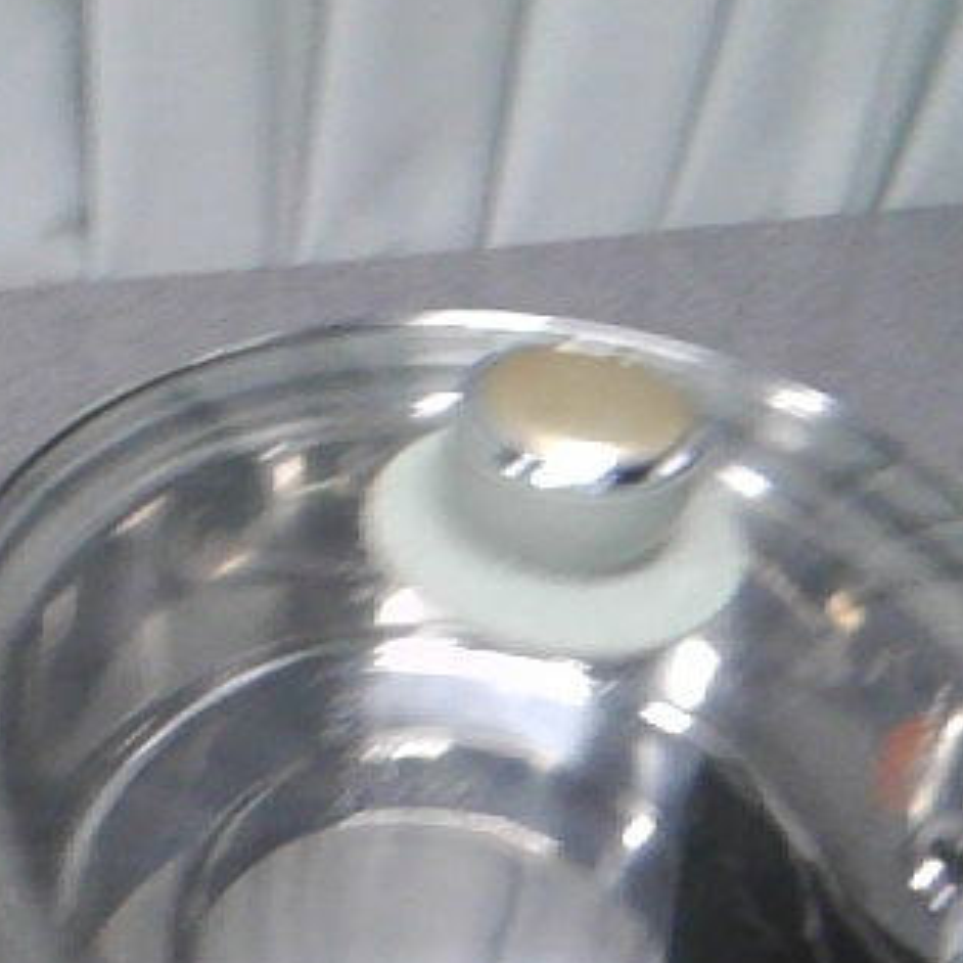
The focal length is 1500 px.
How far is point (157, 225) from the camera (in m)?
0.657
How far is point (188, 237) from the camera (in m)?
0.666
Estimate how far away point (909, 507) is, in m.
0.336
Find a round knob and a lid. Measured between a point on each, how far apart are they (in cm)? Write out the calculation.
Round knob: at (575, 455), depth ≈ 25.7 cm
Lid: at (654, 541), depth ≈ 27.0 cm
Offset across the image ≈ 2.2 cm
Depth offset = 27.0 - 25.7 = 1.3 cm
Total distance = √(offset across the image² + depth offset²) = √(2.2² + 1.3²) = 2.6 cm
